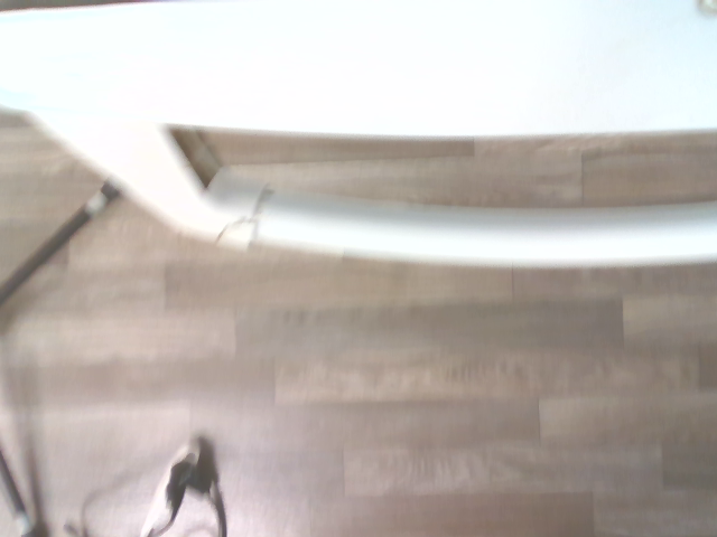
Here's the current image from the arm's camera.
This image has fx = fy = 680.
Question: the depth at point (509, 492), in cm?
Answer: 91.1 cm.

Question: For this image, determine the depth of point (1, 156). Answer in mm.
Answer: 962 mm.

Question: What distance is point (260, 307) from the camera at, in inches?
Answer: 36.4 in.

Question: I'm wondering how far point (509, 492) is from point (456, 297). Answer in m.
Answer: 0.270 m.

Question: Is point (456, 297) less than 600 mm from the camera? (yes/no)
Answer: No.

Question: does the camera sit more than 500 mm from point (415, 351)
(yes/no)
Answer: Yes.

